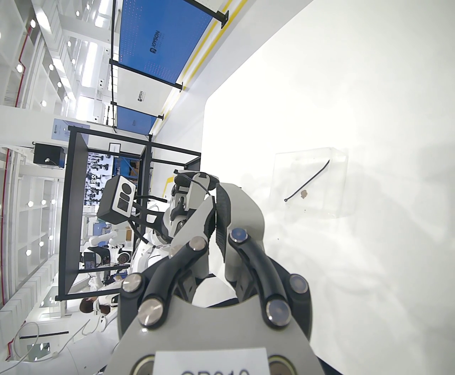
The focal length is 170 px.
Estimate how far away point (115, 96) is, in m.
3.506
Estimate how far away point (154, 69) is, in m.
2.657
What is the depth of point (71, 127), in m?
0.739
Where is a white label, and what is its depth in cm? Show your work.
Position in the image: (239, 361)
Edges: (155, 361), (267, 361)
Size in the image = 267 - 155 = 112 px
True size: about 3.2 cm
Distance = focal length * true size / size in the image = 170 * 3.2 / 112 = 4.9 cm
